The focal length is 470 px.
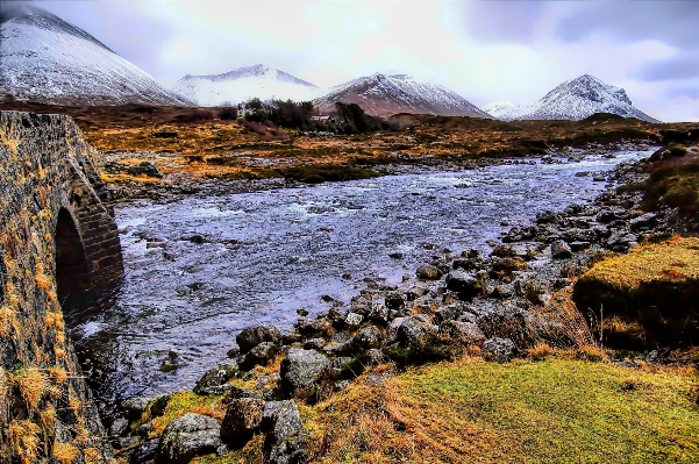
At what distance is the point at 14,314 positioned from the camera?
211 inches

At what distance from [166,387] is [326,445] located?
649 centimetres

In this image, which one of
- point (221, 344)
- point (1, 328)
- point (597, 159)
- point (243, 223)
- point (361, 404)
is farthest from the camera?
point (597, 159)

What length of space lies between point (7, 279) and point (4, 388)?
164 cm

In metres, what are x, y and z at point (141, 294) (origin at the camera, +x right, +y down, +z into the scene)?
(-7.56, 2.28, 17.09)

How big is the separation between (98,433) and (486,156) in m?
65.6

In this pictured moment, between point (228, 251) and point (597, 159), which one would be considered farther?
point (597, 159)

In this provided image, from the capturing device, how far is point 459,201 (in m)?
34.8

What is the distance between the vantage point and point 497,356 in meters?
8.15

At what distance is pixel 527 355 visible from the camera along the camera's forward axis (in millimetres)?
8219

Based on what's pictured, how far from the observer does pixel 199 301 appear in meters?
16.4

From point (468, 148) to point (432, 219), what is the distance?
4736cm

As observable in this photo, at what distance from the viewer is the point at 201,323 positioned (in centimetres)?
1471

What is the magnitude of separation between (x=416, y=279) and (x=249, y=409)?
37.8 ft

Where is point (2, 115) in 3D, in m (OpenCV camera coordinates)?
(-6.20, -2.08, 8.42)

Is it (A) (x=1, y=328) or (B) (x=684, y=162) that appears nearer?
(A) (x=1, y=328)

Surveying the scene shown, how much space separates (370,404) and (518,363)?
2.71 meters

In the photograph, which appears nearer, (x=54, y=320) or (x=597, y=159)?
(x=54, y=320)

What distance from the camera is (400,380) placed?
304 inches

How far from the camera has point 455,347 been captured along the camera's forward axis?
8.54 m

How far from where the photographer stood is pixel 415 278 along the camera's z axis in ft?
59.5

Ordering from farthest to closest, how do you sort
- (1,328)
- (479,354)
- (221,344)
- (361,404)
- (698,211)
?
1. (698,211)
2. (221,344)
3. (479,354)
4. (361,404)
5. (1,328)

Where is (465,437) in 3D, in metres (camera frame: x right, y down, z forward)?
(1.49, 2.64, 6.03)
